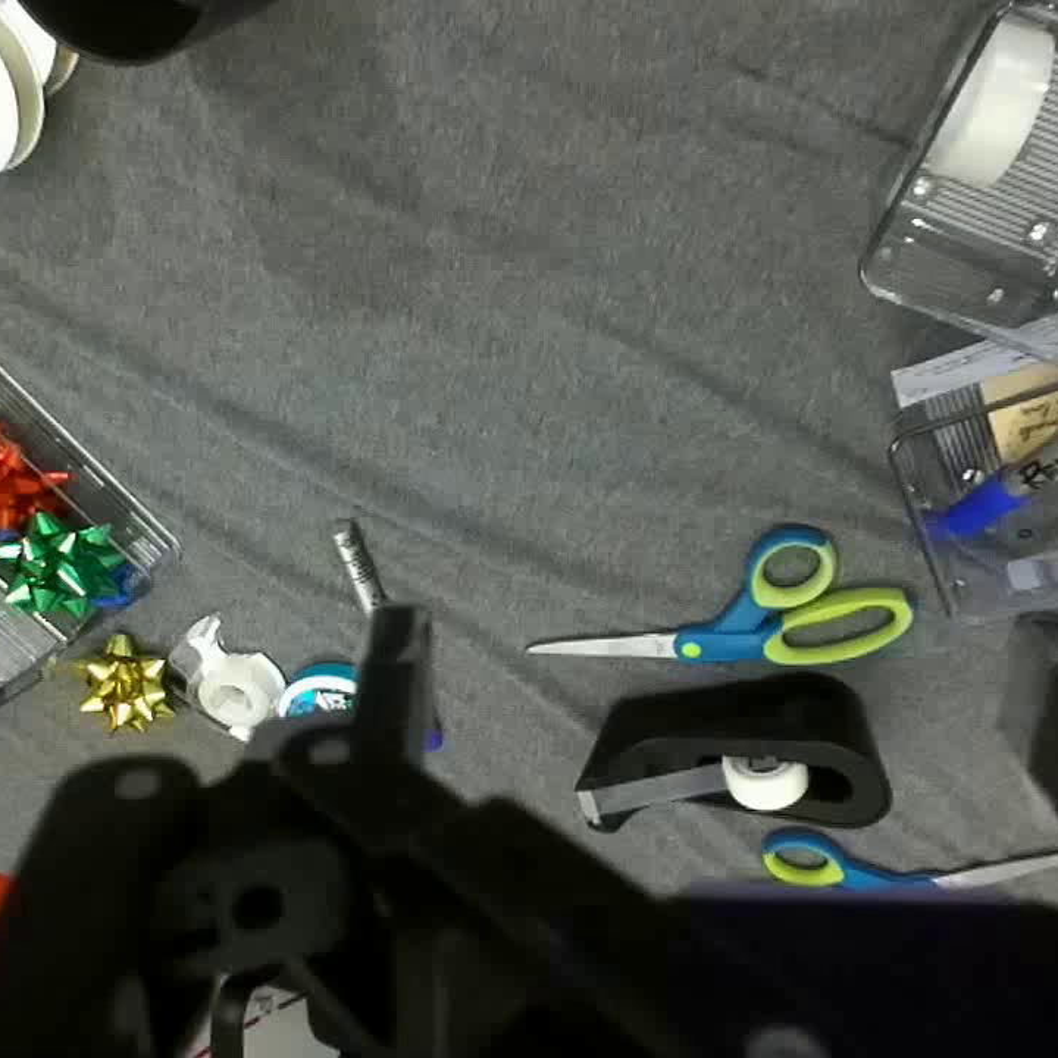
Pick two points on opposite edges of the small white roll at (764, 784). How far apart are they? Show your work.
Real span ≈ 4.1 cm
Endpoints: (727, 783), (807, 786)
Apparent span = √((807 - 727)² + (786 - 783)²) = 80 px
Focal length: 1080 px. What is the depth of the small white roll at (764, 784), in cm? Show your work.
Distance = focal length × real span / apparent span = 1080 × 4.1 / 80 = 55.4 cm
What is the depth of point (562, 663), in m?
0.626
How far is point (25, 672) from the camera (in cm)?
65.9
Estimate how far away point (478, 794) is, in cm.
70.5
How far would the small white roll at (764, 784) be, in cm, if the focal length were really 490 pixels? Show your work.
Distance = focal length × real span / apparent span = 490 × 4.1 / 80 = 25.1 cm
